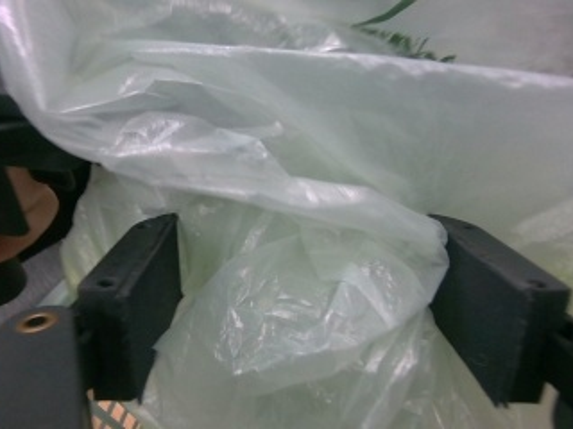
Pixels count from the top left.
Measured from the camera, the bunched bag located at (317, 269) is 3.4 inches away.
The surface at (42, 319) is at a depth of 2.3 inches.
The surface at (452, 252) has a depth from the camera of 3.3 inches.
